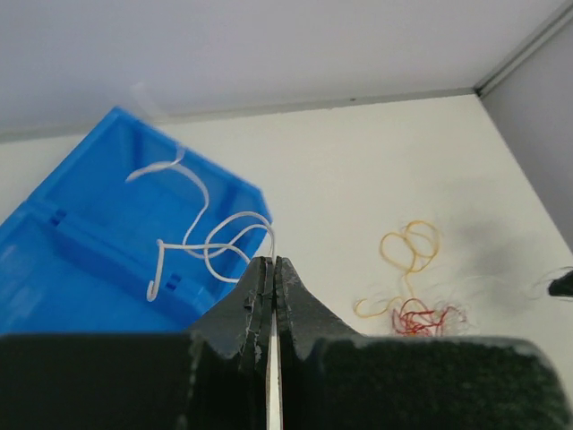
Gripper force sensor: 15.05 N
### Would you say pixel (332, 82) lies more than 1.6 meters from where the camera is?
no

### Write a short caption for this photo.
A black gripper holds a looped cord over blue bins on a pale table.

### Say the depth of pixel (555, 176). (in metres)
0.810 meters

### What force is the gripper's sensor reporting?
The gripper's force sensor reads 15.05 N.

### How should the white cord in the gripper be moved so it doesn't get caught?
Lift it clear and move it slowly so its loose loops don't snag on any edges.

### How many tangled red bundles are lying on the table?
One

### The blue bin at (29, 270) and pixel (367, 365): which is further from the camera?
the blue bin at (29, 270)

